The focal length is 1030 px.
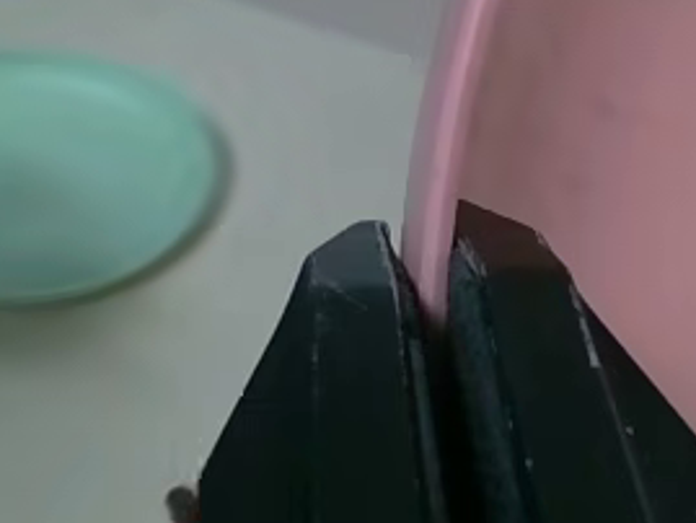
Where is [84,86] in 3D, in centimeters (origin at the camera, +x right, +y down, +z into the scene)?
(-15.4, -10.2, 58.5)

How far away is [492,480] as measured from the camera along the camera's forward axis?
0.223 feet

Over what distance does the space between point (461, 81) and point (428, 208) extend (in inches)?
0.41

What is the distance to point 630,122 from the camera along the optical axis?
4.69 inches

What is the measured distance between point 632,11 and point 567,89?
1.3 centimetres

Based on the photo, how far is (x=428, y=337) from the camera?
0.261ft

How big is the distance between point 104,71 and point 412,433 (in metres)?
0.553

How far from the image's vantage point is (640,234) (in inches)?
4.80

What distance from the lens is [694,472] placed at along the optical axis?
0.067m

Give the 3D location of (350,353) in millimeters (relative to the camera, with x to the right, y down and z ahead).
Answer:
(0, 6, 71)

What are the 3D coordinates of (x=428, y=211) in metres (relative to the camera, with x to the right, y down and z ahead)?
(0.006, -0.004, 0.082)

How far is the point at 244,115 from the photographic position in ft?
1.944

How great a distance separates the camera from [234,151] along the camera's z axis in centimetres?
56.1

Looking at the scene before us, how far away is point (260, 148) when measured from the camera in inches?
22.00

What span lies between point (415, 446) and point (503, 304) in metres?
0.014

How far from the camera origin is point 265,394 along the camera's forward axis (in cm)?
7.0
